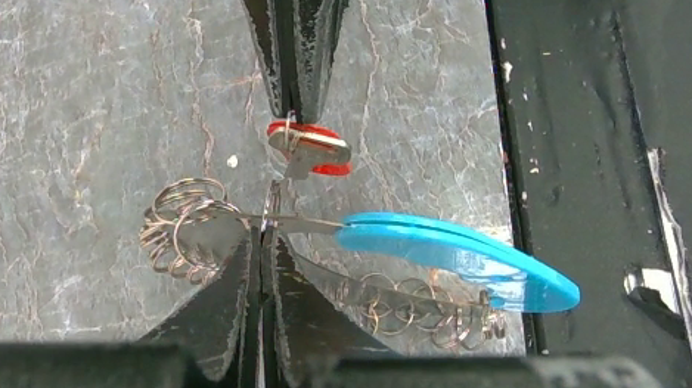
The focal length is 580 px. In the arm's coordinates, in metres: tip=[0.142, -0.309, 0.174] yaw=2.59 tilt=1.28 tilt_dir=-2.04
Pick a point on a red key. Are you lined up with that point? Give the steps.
Red key: pixel (309, 140)
Spot straight below the gripper: (356, 322)
Error right in the image: about 0.013 m (measured parallel to the ground, though from here the point appears left of the landing spot)
Error up in the image: about 0.026 m
Image right, in the arm's axes = (cos(yaw), sin(yaw)) = (cos(2.59), sin(2.59)) = (-0.852, 0.524)
Image up, in the arm's axes = (-sin(yaw), cos(yaw)) = (-0.524, -0.852)
Move = error right * image right + error up * image up = 0.013 * (-0.852, 0.524) + 0.026 * (-0.524, -0.852) = (-0.025, -0.015) m
Goal = tip + move = (0.142, -0.309) + (-0.025, -0.015) = (0.117, -0.324) m
Distance to move = sqrt((-0.025)^2 + (-0.015)^2) = 0.029 m
Lined up (within 0.02 m)? 0.029 >= 0.02, so no
